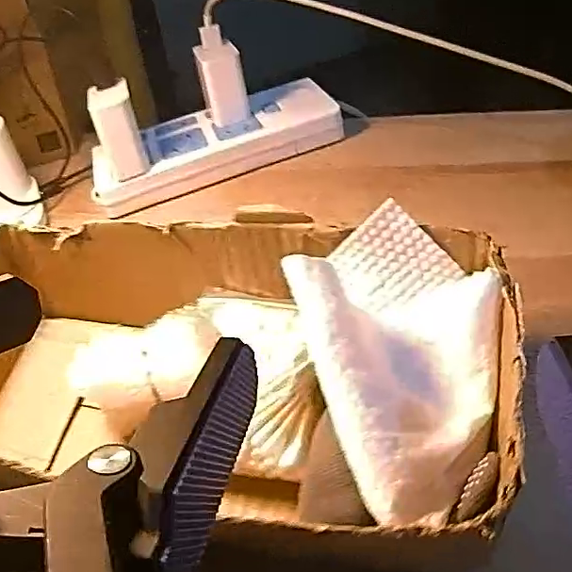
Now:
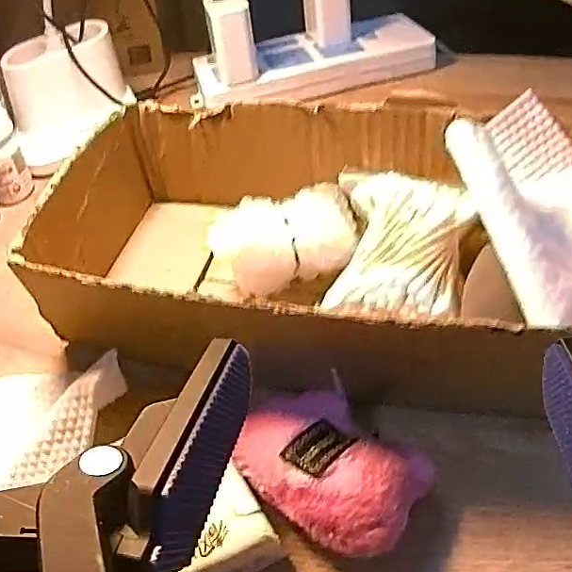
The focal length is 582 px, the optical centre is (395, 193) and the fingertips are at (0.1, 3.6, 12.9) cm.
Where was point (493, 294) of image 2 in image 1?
[333, 458]
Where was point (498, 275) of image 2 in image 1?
[334, 439]
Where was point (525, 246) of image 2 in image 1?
[357, 412]
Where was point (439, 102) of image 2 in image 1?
[292, 217]
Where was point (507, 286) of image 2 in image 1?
[342, 455]
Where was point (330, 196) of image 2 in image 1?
[191, 322]
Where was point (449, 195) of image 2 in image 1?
[299, 332]
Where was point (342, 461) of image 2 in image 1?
out of view
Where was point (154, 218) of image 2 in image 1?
[41, 336]
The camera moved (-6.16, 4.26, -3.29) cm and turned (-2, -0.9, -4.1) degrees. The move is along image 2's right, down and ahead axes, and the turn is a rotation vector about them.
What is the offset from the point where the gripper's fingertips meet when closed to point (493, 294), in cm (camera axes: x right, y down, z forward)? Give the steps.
In image 1: (333, 458)
Lens distortion: noticeable, but triangulation still works here
Without the rotation = (333, 458) rotated by (2, 0.9, 4.1) degrees = (325, 429)
Disparity in x = 325 − 493 = -168 px
Pixels from centre = 325 − 395 = -70 px
Depth = (focal length × move right − pixels from centre × move ahead) / disparity = (582 × (-6.16) − (-70) × (-3.29)) / (-168) = (-3585.12 − 230.3) / (-168) = -3815.42 / (-168) = 22.7 cm
Right of the camera = (x − centre x) × depth / focal length = (493 − 395) × 22.7 / 582 = 3.8 cm
Down from the camera = (y − centre y) × depth / focal length = (294 − 193) × 22.7 / 582 = 3.9 cm
From the fingertips = (right, down, depth) − fingertips = (3.8, 3.9, 22.7) − (0.1, 3.6, 12.9) = (3.7, 0.3, 9.8) cm
If I closed now, would that point be between the fingertips? no
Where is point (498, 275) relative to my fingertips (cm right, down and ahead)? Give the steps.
In image 1: (334, 439)
Lens distortion: noticeable, but triangulation still works here
Without the rotation = (334, 439) rotated by (2, 0.9, 4.1) degrees = (328, 410)
Disparity in x = 328 − 498 = -170 px
Pixels from centre = 328 − 395 = -67 px
Depth = (focal length × move right − pixels from centre × move ahead) / disparity = (582 × (-6.16) − (-67) × (-3.29)) / (-170) = (-3585.12 − 220.43) / (-170) = -3805.55 / (-170) = 22.4 cm
Right of the camera = (x − centre x) × depth / focal length = (498 − 395) × 22.4 / 582 = 4.0 cm
Down from the camera = (y − centre y) × depth / focal length = (275 − 193) × 22.4 / 582 = 3.2 cm
From the fingertips = (right, down, depth) − fingertips = (4.0, 3.2, 22.4) − (0.1, 3.6, 12.9) = (3.9, -0.4, 9.5) cm
If I closed now, would that point be between the fingertips? no
